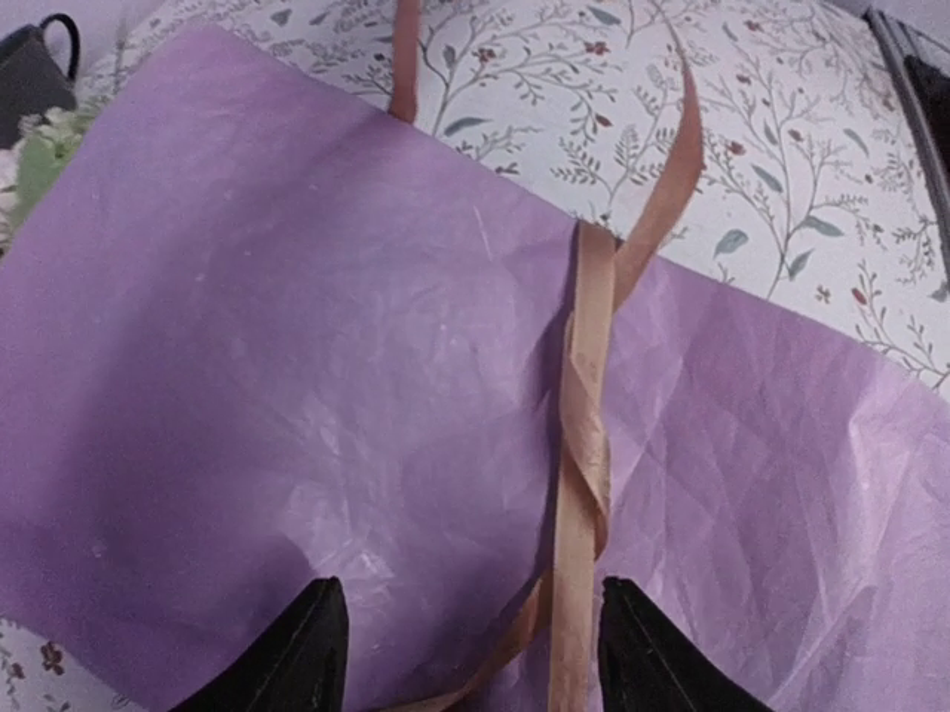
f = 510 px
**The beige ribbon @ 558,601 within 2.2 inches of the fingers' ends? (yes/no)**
Yes.

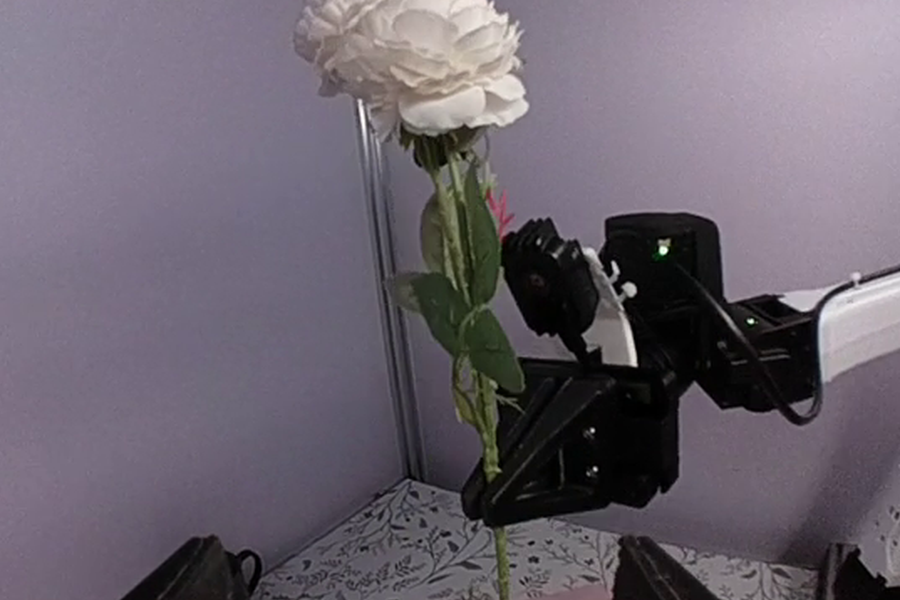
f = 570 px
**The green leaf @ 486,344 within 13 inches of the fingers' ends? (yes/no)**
Yes.

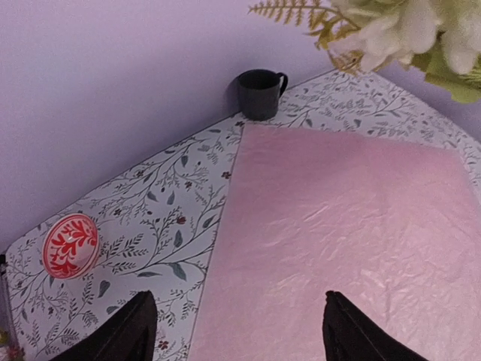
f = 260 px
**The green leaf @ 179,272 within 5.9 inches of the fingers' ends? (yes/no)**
No.

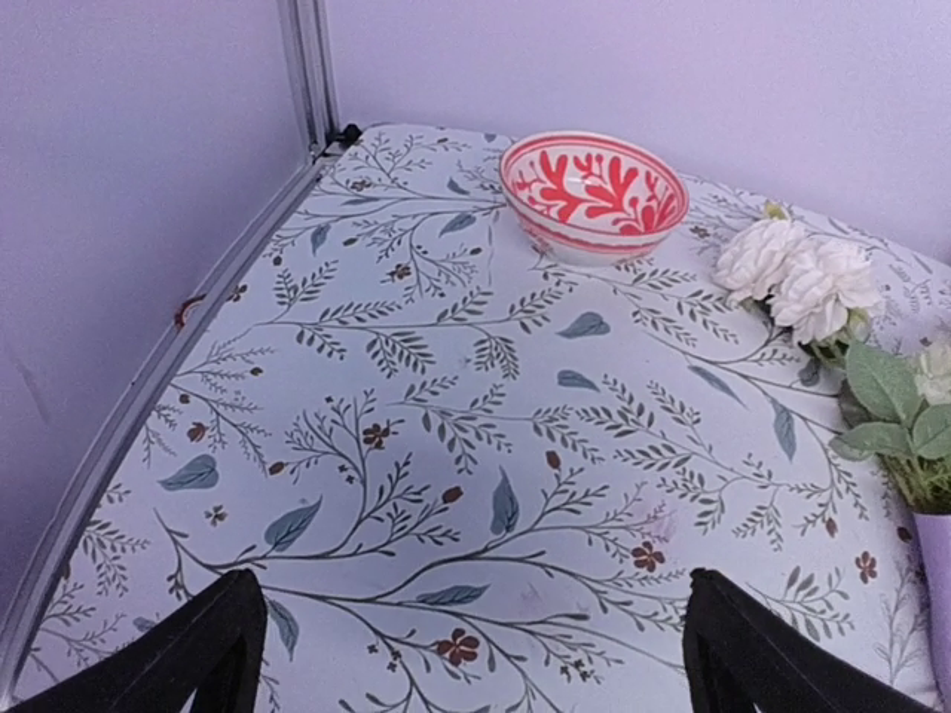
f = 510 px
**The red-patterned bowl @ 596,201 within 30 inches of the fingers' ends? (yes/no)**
Yes.

